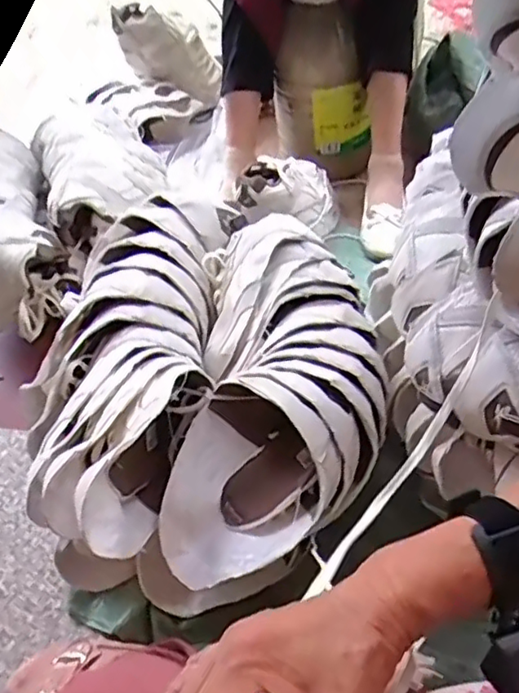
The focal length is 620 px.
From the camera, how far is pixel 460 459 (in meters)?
0.67

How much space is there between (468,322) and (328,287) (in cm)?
20.4

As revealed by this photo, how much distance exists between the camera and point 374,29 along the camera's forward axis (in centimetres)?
106.2

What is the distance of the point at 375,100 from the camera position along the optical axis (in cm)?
116.2

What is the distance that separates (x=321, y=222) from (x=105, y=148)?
0.41 m

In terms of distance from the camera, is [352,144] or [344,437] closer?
[344,437]

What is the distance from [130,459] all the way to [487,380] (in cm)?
37.4

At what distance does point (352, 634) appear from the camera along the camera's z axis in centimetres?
28.8

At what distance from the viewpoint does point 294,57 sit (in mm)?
1147

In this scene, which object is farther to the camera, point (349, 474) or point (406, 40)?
point (406, 40)

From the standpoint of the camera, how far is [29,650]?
773 mm

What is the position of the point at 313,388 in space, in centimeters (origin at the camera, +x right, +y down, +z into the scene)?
(5.5, 4.2, 61.8)

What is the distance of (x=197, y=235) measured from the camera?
775 millimetres

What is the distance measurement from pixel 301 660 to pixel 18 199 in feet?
2.98

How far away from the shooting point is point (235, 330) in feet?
2.39

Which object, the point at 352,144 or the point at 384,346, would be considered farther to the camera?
the point at 352,144

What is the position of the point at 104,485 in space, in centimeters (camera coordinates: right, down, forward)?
(-13.9, 12.6, 56.2)

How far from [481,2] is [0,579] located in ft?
2.78

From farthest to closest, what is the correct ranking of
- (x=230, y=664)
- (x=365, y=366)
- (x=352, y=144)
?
1. (x=352, y=144)
2. (x=365, y=366)
3. (x=230, y=664)

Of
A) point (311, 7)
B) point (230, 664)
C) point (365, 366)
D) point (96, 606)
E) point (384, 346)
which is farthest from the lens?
point (311, 7)

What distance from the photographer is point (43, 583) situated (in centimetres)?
81.9

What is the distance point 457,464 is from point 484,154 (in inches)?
14.93

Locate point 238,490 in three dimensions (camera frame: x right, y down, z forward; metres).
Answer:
(-0.022, 0.152, 0.646)
